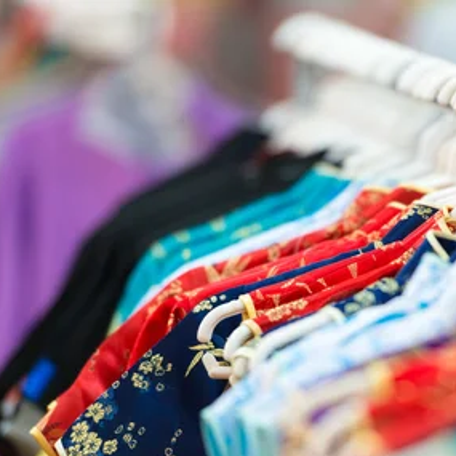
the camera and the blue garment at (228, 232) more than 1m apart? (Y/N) Y
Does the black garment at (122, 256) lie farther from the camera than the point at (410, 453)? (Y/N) Y
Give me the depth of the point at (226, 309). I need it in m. The point at (226, 309) sits about 1.386m away.
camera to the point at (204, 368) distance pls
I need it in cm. The camera is 140.8cm from the point at (204, 368).
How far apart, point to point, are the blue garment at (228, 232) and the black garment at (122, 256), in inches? Straight line: 3.7in.
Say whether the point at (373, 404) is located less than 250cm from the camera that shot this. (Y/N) Y
